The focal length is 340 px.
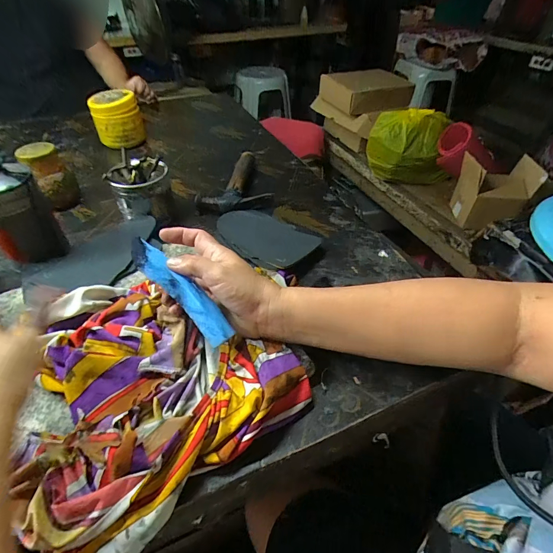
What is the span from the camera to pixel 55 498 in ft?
0.793

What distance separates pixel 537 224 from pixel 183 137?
77.5 cm

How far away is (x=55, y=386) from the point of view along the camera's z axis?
30.3 centimetres

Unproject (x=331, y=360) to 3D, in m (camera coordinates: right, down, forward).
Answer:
(0.056, 0.086, 0.345)

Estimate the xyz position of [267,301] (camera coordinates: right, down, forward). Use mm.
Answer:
(-9, 23, 316)

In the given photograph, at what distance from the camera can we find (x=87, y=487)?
0.248 m

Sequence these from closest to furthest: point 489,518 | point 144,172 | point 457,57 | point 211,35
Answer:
point 489,518
point 144,172
point 457,57
point 211,35

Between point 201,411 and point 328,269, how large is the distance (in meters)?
0.244

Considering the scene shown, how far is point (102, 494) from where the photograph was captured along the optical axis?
24.1cm

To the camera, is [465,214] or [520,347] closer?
[520,347]

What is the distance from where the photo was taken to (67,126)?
0.847 metres

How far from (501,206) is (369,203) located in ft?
1.588

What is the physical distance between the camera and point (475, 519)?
0.999 ft

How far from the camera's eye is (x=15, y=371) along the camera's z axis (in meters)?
0.226

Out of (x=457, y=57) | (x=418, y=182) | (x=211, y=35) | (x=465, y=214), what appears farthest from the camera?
(x=211, y=35)

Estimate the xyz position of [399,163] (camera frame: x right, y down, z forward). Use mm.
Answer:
(371, -342, 1023)

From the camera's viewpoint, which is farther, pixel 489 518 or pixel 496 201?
pixel 496 201

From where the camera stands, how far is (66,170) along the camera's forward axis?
1.860ft

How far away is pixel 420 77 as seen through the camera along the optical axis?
171.0 cm

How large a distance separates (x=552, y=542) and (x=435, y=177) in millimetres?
1049

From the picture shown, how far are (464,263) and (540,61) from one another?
51.96 inches

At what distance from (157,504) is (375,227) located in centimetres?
119.1

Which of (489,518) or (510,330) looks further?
(489,518)
